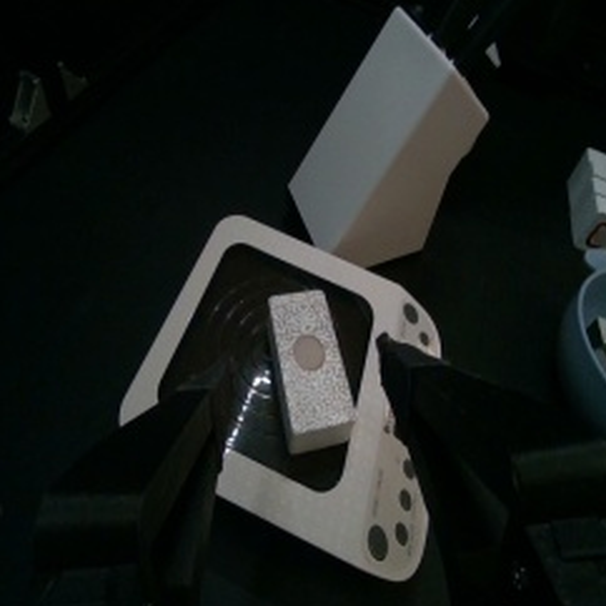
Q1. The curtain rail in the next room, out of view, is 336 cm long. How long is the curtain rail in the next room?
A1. 336 cm

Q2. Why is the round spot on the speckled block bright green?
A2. It isn't green; it's pinkish-beige.

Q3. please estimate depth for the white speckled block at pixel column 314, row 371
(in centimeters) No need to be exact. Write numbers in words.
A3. Twenty-two centimetres.

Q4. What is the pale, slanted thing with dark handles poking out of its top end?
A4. A knife block

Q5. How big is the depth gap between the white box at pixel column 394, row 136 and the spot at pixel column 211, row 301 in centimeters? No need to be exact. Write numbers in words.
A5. Five centimetres.

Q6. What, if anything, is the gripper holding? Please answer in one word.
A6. Nothing

